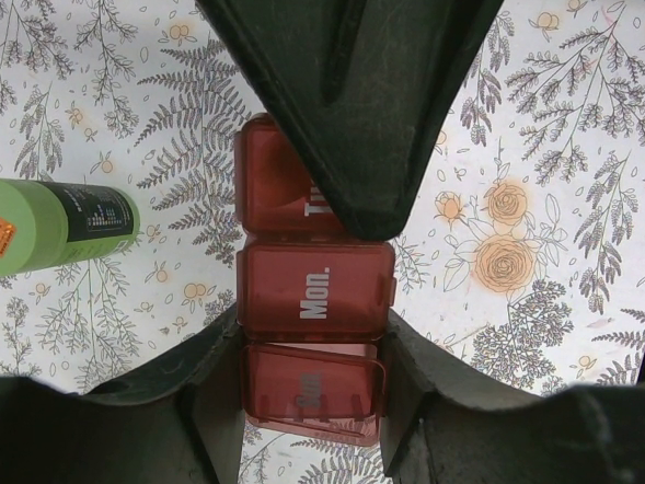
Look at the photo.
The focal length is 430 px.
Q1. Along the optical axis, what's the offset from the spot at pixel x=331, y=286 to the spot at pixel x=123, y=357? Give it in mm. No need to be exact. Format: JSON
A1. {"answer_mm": 212}

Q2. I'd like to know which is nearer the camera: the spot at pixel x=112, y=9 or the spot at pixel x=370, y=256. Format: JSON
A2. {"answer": "spot at pixel x=370, y=256"}

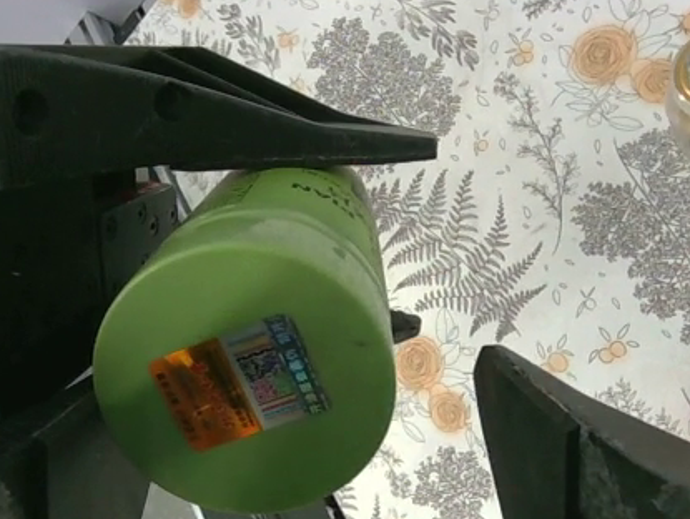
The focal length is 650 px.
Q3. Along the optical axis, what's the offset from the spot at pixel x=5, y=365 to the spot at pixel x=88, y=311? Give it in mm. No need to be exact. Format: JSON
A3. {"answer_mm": 28}

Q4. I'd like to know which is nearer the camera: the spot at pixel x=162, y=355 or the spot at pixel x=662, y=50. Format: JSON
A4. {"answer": "spot at pixel x=162, y=355"}

